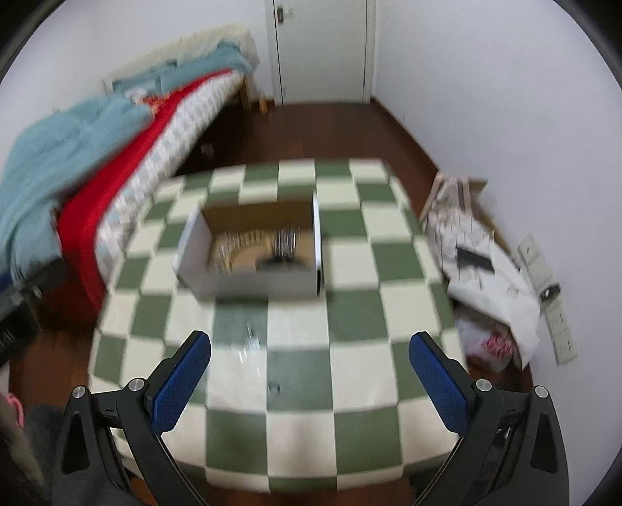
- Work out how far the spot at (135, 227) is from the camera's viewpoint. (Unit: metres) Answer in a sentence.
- The spot at (135, 227) has a depth from the camera of 0.393 m.
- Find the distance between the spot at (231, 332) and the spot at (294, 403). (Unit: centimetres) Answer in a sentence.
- In the real scene, the spot at (231, 332) and the spot at (294, 403) are separated by 11.4 cm, point to point.
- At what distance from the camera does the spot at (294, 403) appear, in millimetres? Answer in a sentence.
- Relative to the camera, the spot at (294, 403) sits at a depth of 228 mm.
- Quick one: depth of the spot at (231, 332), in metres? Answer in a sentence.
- Looking through the camera, the spot at (231, 332) is about 0.276 m away.
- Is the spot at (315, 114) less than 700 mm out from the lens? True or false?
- false
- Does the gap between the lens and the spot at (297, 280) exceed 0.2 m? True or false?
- true
